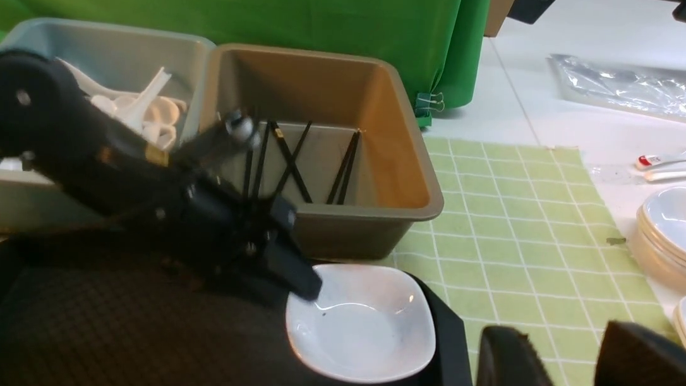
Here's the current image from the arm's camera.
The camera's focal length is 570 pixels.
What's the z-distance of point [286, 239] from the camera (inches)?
16.0
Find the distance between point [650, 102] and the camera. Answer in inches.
38.8
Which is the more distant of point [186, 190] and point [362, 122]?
point [362, 122]
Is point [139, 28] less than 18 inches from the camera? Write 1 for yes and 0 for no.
0
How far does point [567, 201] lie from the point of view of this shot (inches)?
28.5
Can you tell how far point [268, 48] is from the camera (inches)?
27.9
